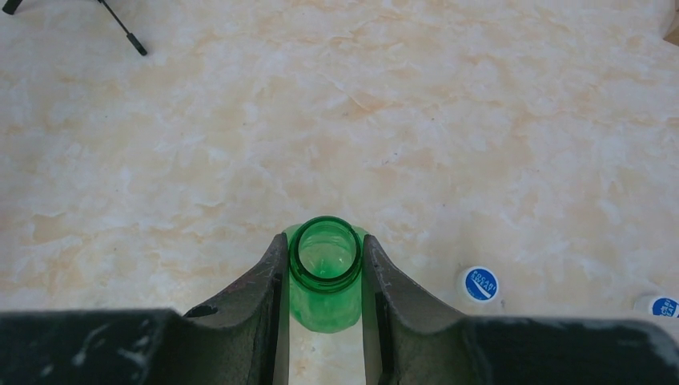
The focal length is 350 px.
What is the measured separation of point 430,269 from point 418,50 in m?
0.236

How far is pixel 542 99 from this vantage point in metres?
0.352

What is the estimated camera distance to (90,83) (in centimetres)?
37.1

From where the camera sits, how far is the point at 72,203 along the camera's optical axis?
1.053ft

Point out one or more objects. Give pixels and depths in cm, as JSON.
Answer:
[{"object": "translucent green bottle", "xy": [324, 305], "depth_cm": 15.1}]

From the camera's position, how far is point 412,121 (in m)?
0.345

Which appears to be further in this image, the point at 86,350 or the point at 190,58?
the point at 190,58

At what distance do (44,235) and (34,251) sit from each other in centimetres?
1.5

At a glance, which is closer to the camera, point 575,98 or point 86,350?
point 86,350

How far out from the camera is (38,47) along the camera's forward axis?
1.282ft

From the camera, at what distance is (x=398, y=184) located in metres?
0.321

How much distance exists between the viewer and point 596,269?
0.289 metres

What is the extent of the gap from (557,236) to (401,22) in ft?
0.909

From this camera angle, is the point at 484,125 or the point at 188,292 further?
the point at 484,125

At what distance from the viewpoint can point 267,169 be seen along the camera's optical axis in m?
0.329

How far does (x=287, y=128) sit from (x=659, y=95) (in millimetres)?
382

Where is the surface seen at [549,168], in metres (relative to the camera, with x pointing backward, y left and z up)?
(-0.324, -0.198, 0.024)

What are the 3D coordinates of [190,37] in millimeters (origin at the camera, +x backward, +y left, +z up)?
(-392, 171, 179)
